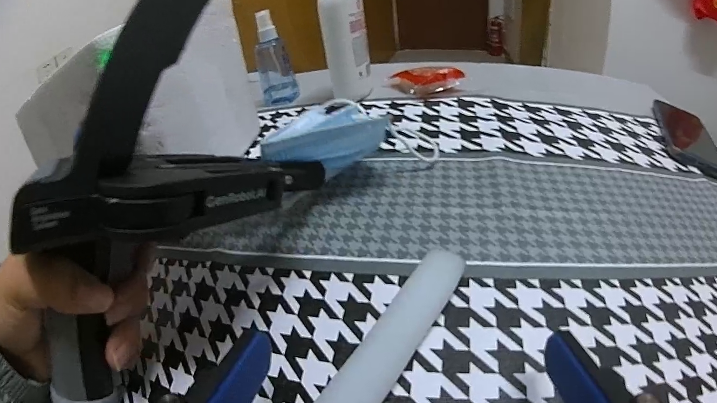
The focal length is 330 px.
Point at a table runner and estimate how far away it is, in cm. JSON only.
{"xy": [514, 204], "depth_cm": 20.5}
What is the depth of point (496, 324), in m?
0.148
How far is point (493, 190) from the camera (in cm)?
21.7
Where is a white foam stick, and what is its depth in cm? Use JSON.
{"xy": [390, 350], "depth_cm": 13.1}
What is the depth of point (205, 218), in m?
0.101
